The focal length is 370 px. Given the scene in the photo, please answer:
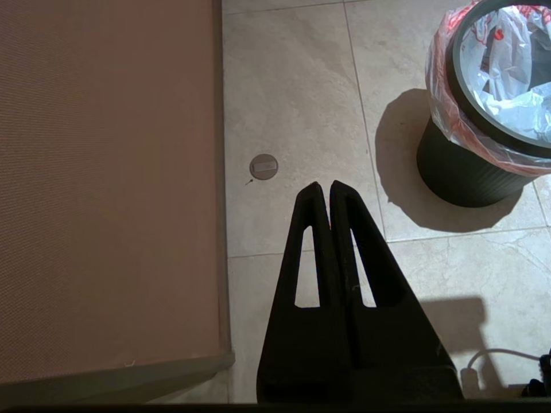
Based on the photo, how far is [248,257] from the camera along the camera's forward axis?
2.312ft

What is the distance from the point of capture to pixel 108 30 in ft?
1.23

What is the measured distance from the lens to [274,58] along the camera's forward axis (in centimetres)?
86.4

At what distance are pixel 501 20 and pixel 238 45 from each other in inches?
22.18

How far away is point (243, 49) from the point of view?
2.897 ft

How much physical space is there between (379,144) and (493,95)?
23.2 centimetres

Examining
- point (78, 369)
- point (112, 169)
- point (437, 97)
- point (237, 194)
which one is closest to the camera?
point (78, 369)

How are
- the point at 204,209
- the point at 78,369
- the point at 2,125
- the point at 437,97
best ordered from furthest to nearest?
the point at 204,209, the point at 437,97, the point at 78,369, the point at 2,125

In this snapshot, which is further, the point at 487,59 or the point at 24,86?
the point at 487,59

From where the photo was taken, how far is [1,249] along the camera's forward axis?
226 mm

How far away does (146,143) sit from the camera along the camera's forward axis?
433mm

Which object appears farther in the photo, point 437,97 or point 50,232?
point 437,97

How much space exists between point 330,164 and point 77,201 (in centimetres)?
53.3

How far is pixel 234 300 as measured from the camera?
0.68 m

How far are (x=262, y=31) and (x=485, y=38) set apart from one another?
1.752 ft

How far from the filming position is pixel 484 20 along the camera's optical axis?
518 millimetres

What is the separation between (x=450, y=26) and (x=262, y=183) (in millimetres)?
417

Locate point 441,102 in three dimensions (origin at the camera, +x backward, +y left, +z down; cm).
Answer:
(-49.7, -22.4, -14.2)

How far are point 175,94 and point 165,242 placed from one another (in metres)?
0.22

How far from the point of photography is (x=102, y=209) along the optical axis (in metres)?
0.33

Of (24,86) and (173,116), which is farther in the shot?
(173,116)

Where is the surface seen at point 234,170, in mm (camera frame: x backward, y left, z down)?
(-767, 85, -73)

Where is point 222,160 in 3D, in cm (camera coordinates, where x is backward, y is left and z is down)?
(-77.6, 11.0, -9.4)
